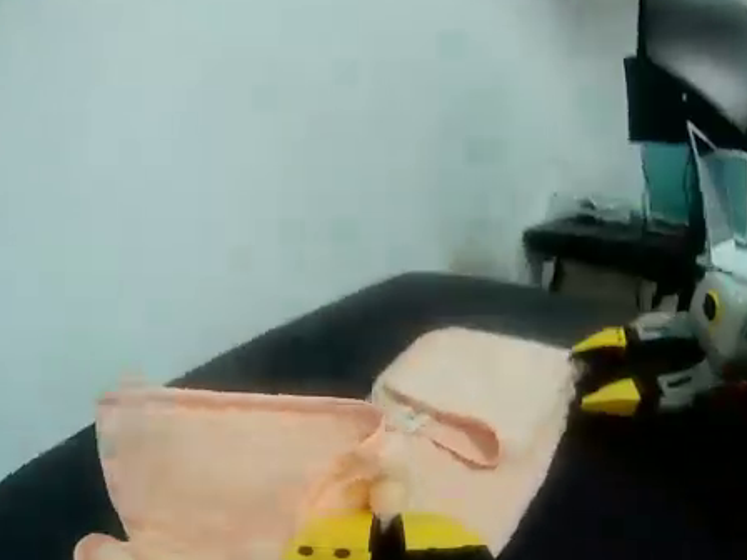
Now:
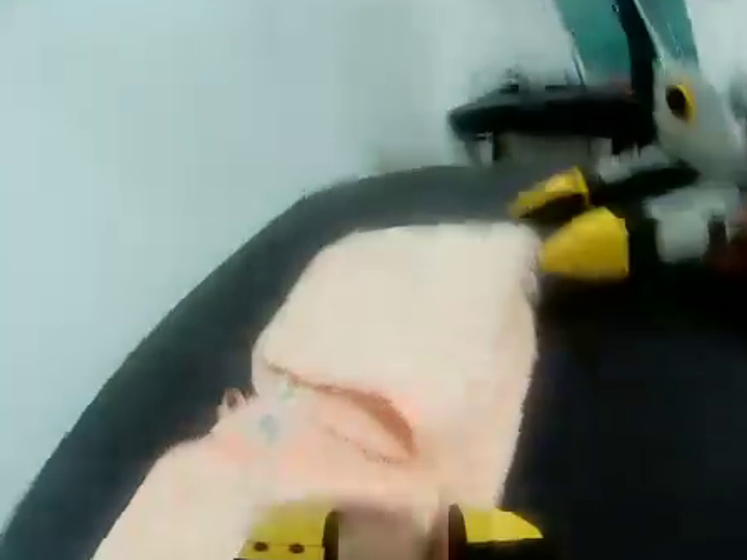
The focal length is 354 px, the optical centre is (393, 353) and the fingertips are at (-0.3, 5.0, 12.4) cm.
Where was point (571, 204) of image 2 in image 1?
[609, 353]
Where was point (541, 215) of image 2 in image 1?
[585, 356]
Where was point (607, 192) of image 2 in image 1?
[639, 348]
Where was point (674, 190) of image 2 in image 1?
[682, 371]
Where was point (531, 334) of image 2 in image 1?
[559, 431]
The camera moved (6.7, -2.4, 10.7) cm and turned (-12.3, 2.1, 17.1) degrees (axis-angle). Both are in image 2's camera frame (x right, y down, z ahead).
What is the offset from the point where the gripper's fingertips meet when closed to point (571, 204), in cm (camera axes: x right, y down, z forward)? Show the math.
Same point in image 1: (609, 353)
Lens distortion: too large to triangulate
Depth: about 19.1 cm
Right of the camera: about 11.4 cm
Down from the camera: about -9.6 cm
Offset = (right, down, depth) - fingertips = (11.4, -9.6, 19.1) - (-0.3, 5.0, 12.4) = (11.7, -14.6, 6.7) cm
Between the fingers? no
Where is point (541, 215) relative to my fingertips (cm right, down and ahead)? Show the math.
Same point in image 1: (585, 356)
Lens distortion: too large to triangulate
Depth: about 20.2 cm
Right of the camera: about 9.5 cm
Down from the camera: about -8.9 cm
Offset = (right, down, depth) - fingertips = (9.5, -8.9, 20.2) - (-0.3, 5.0, 12.4) = (9.8, -13.9, 7.8) cm
Between the fingers? no
